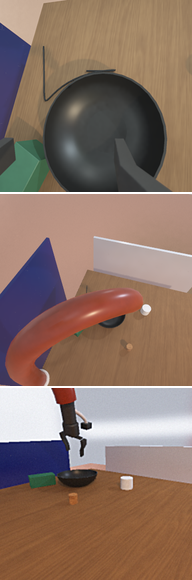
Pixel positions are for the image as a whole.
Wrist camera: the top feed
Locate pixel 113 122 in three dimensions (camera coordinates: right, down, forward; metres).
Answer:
(0.034, 0.050, 0.241)

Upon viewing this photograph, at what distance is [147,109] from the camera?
200 mm

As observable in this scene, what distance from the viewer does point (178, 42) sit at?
24.0 cm

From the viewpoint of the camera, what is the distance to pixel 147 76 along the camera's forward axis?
0.244m

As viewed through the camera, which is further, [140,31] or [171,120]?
[140,31]

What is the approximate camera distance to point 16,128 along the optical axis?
31.3 centimetres

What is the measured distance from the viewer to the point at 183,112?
0.693 ft

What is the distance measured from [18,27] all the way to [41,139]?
2.085 meters

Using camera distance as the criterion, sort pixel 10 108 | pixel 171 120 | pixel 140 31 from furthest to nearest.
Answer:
pixel 10 108
pixel 140 31
pixel 171 120

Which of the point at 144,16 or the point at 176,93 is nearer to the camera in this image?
the point at 176,93

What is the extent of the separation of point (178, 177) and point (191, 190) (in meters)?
0.022

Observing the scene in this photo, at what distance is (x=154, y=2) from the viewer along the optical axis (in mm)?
275

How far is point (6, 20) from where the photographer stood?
77.33 inches

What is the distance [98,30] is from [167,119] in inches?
9.69

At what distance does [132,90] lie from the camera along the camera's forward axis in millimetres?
211

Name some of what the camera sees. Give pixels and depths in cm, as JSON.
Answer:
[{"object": "bowl", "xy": [95, 128], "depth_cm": 24.9}, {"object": "block", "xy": [24, 169], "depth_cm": 22.4}]

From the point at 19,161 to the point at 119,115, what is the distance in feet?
0.625

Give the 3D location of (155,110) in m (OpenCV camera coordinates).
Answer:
(0.086, 0.021, 0.181)
